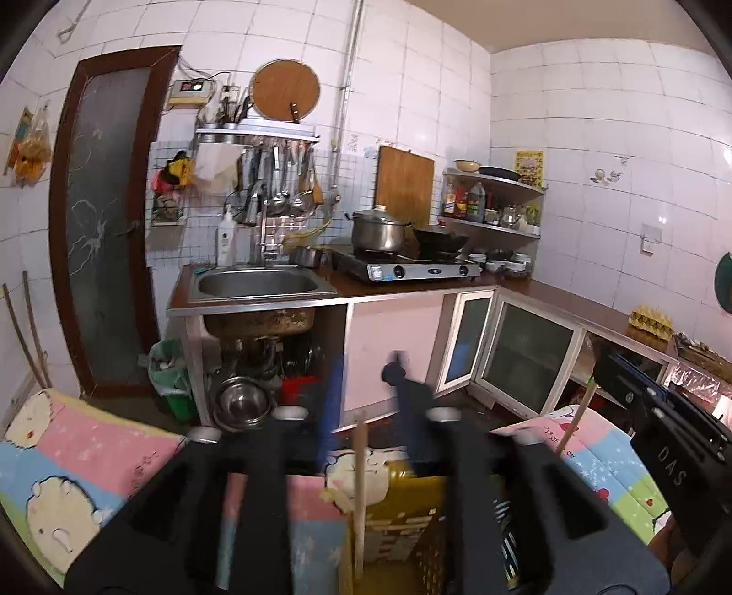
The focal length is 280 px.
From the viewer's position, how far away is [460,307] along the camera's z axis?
134.5cm

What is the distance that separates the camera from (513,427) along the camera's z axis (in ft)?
1.264

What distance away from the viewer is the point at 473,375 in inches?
63.41

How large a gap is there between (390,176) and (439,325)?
2.928 feet

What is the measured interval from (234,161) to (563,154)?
6.620ft

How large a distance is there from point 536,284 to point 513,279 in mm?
176

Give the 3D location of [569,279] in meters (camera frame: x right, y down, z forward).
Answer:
(1.370, -0.082, 1.542)

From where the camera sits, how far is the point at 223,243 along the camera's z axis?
1173 mm

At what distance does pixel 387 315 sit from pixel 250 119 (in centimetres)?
110.4

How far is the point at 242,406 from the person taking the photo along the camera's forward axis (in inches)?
40.32

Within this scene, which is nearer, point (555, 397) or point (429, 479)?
point (429, 479)

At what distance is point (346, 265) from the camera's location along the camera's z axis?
1256 mm

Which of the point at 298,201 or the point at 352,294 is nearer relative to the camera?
the point at 352,294

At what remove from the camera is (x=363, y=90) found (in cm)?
132.6

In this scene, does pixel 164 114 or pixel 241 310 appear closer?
pixel 241 310

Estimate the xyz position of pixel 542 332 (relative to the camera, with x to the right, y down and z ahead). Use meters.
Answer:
(0.899, 0.210, 1.230)

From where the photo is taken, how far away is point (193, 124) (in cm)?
96.3
